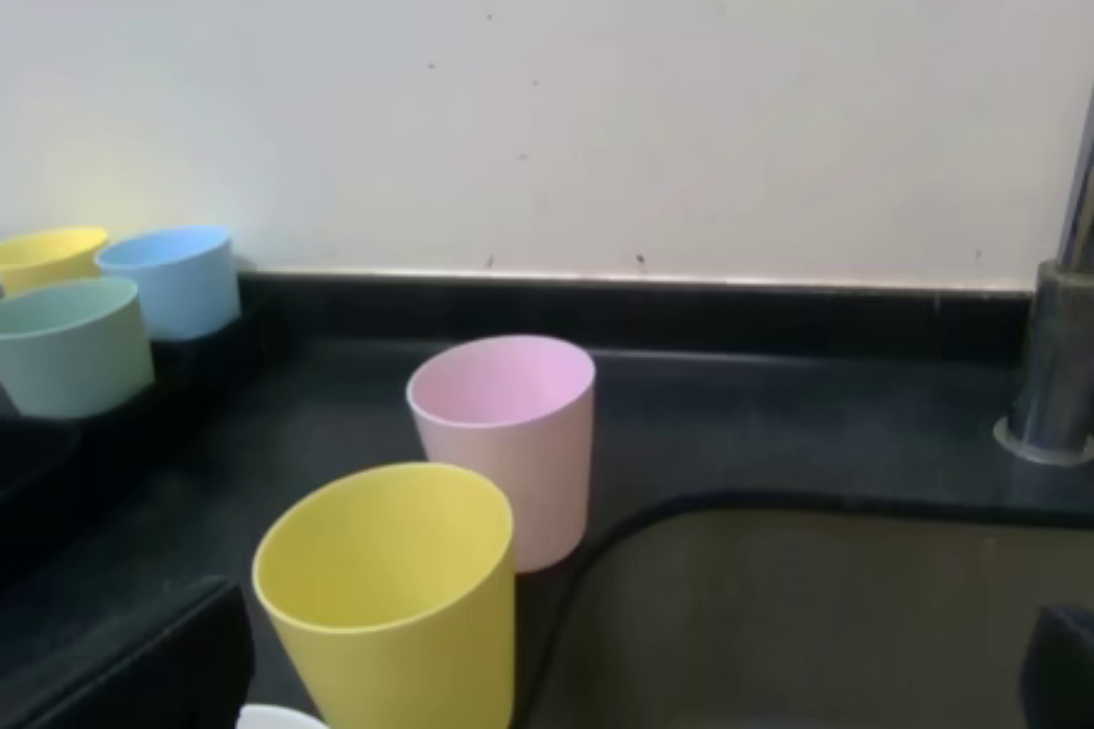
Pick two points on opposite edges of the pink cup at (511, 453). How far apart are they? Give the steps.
True span ~ 6.5 cm
Opposite edges: (427, 453), (591, 453)
Span in the image = 591 - 427 = 164 px
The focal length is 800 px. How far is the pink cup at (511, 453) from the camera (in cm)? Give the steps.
Depth = focal length * true span / span in the image = 800 * 6.5 / 164 = 31.7 cm
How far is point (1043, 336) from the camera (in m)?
0.39
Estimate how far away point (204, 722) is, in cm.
8.9
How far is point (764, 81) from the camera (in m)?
0.45
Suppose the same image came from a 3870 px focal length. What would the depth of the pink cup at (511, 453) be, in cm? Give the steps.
Depth = focal length * true span / span in the image = 3870 * 6.5 / 164 = 153.4 cm
